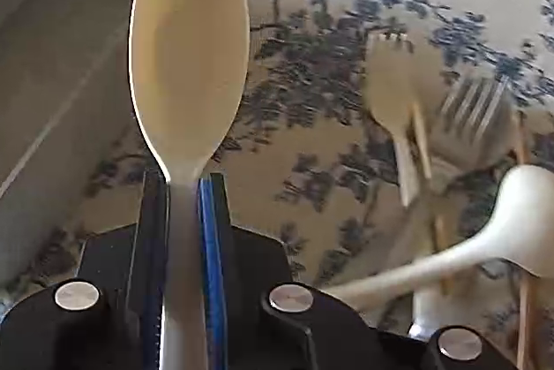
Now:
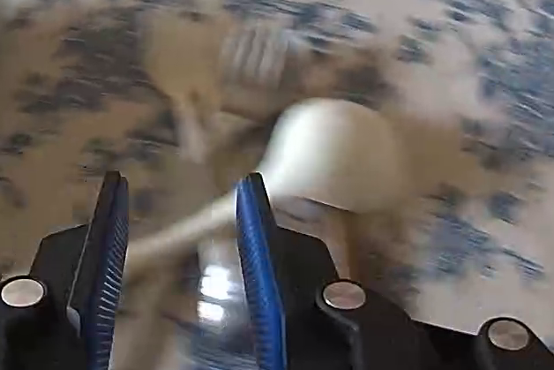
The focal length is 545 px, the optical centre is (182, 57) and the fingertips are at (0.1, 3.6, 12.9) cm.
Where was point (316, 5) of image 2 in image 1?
[515, 60]
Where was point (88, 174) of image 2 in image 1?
[298, 195]
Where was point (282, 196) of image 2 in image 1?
[489, 255]
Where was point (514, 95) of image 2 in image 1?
out of view
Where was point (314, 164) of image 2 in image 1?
[524, 230]
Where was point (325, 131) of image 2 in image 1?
[535, 199]
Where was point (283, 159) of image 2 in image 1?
[499, 220]
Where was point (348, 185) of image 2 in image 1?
[543, 253]
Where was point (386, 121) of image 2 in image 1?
out of view
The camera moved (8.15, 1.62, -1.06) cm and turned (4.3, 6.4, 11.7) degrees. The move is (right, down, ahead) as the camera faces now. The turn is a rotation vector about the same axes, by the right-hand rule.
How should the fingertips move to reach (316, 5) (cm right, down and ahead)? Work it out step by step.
Match in image 1: (515, 60)
Lens distortion: too large to triangulate
Depth ~ 29.7 cm
Right of the camera ~ 7.5 cm
Down from the camera ~ -2.9 cm
Offset = (right, down, depth) - fingertips = (7.5, -2.9, 29.7) - (0.1, 3.6, 12.9) = (7.4, -6.5, 16.8) cm
If I closed now, would that point be between the fingertips? no
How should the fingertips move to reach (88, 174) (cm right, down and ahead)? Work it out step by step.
Match in image 1: (298, 195)
Lens distortion: small
Corrected for the turn = (298, 195) rotated by (-4.3, -6.4, -11.7) degrees = (267, 215)
Shift in x = 267 - 88 = 179 px
Pixels from centre = 267 - 182 = 85 px
Depth = (focal length * move right - pixels from centre * move ahead) / shift = (545 * 8.15 - 85 * (-1.06)) / 179 = (4441.75 - (-90.1)) / 179 = 4531.85 / 179 = 25.3 cm
Right of the camera ~ -4.5 cm
Down from the camera ~ 5.6 cm
Offset = (right, down, depth) - fingertips = (-4.5, 5.6, 25.3) - (0.1, 3.6, 12.9) = (-4.6, 2.0, 12.4) cm
If I closed now, would that point be between the fingertips? no
